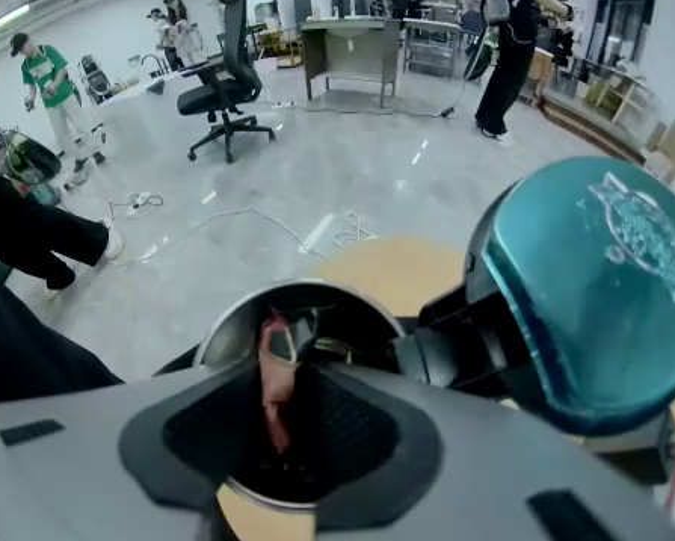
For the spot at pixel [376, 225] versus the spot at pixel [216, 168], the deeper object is the spot at pixel [216, 168].
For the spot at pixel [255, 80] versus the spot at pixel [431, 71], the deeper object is the spot at pixel [431, 71].
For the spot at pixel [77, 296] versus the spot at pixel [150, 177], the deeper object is the spot at pixel [150, 177].
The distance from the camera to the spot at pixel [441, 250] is 343 millimeters.
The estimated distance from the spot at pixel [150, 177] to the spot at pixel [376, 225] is 1714 millimeters.
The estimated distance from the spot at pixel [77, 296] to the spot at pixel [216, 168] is 1207 millimeters.
